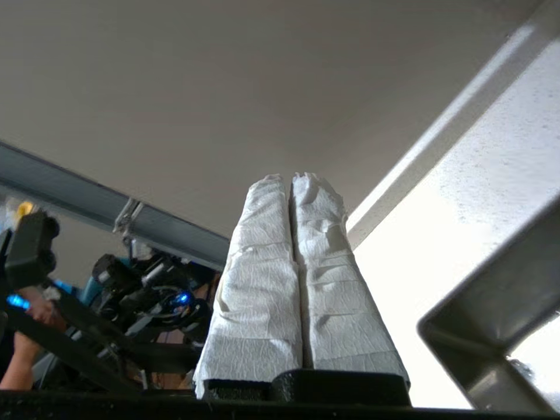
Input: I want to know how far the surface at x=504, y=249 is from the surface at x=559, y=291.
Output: roughly 15.9 cm
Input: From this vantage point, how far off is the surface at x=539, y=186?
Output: roughly 46.2 cm
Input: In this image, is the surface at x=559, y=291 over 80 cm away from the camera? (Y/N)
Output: N
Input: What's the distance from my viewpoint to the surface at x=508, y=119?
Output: roughly 51.7 cm
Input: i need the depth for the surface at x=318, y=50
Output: roughly 45.6 cm
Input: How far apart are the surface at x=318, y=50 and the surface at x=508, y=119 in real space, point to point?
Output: roughly 27.1 cm
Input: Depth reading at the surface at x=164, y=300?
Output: roughly 82.4 cm
